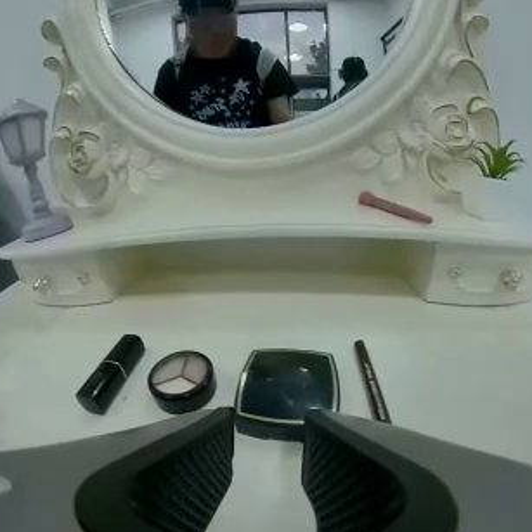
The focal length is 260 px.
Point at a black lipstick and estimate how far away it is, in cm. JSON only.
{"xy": [111, 373], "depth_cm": 17.8}
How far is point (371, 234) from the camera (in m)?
0.231
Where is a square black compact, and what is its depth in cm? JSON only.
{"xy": [290, 383], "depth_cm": 16.6}
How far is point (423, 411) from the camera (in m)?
0.157
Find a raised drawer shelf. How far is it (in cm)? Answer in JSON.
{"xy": [279, 257], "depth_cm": 36.5}
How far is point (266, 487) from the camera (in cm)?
12.4
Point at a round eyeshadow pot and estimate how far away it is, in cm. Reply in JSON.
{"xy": [184, 380], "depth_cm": 17.3}
